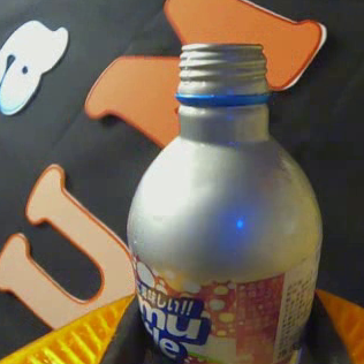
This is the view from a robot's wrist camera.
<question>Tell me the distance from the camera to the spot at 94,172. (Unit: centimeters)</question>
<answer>~59.7 cm.</answer>
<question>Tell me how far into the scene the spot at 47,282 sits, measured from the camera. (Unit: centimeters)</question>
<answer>~57.8 cm.</answer>
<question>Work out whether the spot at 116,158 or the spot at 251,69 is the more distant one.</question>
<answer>The spot at 116,158.</answer>
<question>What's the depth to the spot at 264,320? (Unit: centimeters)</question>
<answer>~10.0 cm.</answer>
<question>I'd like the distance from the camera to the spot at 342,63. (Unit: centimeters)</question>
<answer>~52.2 cm.</answer>
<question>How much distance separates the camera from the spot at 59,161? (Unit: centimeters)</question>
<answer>~62.2 cm.</answer>
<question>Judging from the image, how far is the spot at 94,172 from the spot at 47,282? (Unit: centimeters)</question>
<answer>~23.0 cm.</answer>
